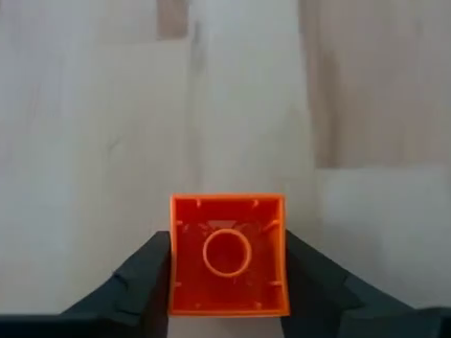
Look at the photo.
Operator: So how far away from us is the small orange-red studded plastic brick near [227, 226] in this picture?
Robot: approx. 8.7cm
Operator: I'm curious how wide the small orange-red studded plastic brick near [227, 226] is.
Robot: approx. 2.8cm
